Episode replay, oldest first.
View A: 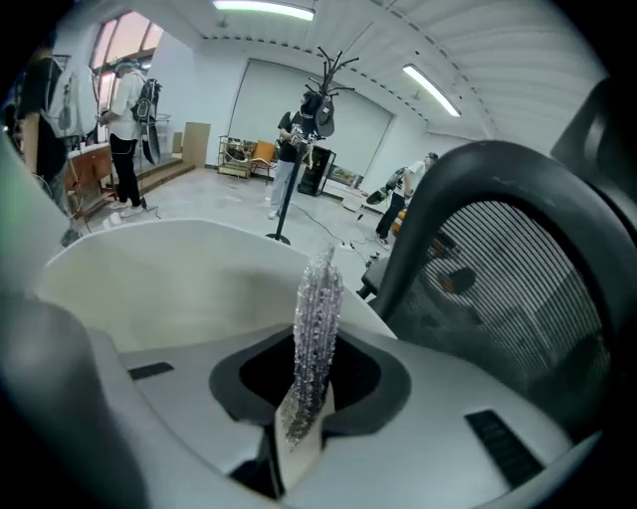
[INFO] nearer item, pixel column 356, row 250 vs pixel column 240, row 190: pixel column 356, row 250
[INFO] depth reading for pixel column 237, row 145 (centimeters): 227
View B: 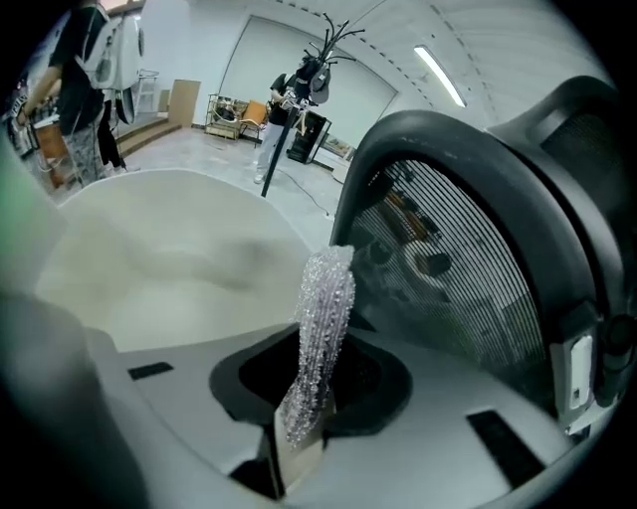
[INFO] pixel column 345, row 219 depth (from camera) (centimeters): 17
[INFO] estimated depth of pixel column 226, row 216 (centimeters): 16
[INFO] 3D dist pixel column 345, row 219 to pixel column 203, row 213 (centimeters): 17
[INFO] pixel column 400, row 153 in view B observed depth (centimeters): 10
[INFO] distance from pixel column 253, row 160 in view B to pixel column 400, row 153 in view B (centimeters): 267
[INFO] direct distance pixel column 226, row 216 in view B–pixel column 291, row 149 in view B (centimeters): 345
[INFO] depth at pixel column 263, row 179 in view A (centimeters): 305
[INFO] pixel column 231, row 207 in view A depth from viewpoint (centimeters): 182
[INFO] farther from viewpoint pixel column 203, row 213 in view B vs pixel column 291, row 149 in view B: pixel column 291, row 149 in view B
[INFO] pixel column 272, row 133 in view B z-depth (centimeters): 143
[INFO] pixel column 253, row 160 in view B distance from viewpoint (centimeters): 209
